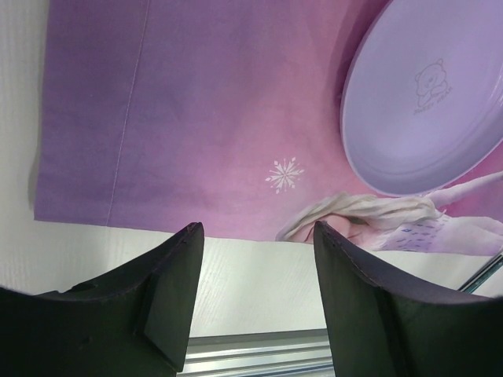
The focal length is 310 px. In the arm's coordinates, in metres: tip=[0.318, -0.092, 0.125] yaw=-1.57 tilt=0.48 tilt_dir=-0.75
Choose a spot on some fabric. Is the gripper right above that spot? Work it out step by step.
Fabric: at (191, 110)
Going straight down, the gripper lands at: (212, 150)
Offset right in the picture: about -0.013 m
Offset up in the picture: about 0.033 m
Picture right, in the arm's axes = (cos(yaw), sin(yaw)) = (cos(-1.57), sin(-1.57)) = (0.001, -1.000)
Picture up, in the arm's axes = (-sin(yaw), cos(yaw)) = (1.000, 0.001)
Move = offset right * picture right + offset up * picture up = -0.013 * (0.001, -1.000) + 0.033 * (1.000, 0.001) = (0.033, 0.013) m
Goal = tip + move = (0.318, -0.092) + (0.033, 0.013) = (0.351, -0.079) m
Length of the move = sqrt(0.033^2 + 0.013^2) = 0.035 m
Lined up (within 0.02 m)? 0.035 >= 0.02, so no
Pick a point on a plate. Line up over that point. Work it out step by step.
Plate: at (421, 121)
Going straight down, the gripper lands at: (212, 150)
Offset right in the picture: about 0.195 m
Offset up in the picture: about 0.003 m
Picture right, in the arm's axes = (cos(yaw), sin(yaw)) = (cos(-1.57), sin(-1.57)) = (0.001, -1.000)
Picture up, in the arm's axes = (-sin(yaw), cos(yaw)) = (1.000, 0.001)
Move = offset right * picture right + offset up * picture up = 0.195 * (0.001, -1.000) + 0.003 * (1.000, 0.001) = (0.003, -0.195) m
Goal = tip + move = (0.318, -0.092) + (0.003, -0.195) = (0.321, -0.287) m
Length of the move = sqrt(0.003^2 + (-0.195)^2) = 0.195 m
Already lined up (within 0.02 m)? 0.195 >= 0.02, so no
